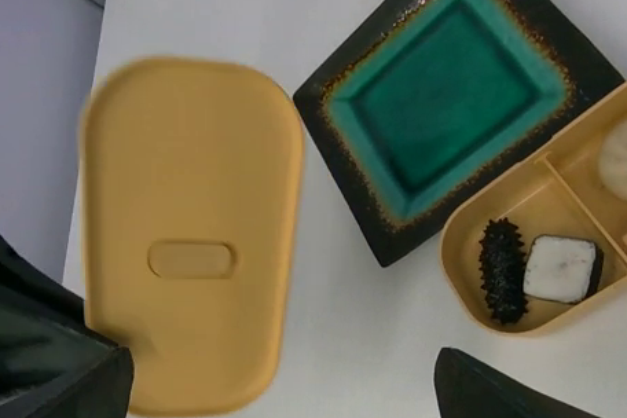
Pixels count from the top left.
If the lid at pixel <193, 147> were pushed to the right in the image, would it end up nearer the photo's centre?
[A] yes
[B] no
[A]

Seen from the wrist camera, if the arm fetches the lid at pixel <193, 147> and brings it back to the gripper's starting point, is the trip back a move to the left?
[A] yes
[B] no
[B]

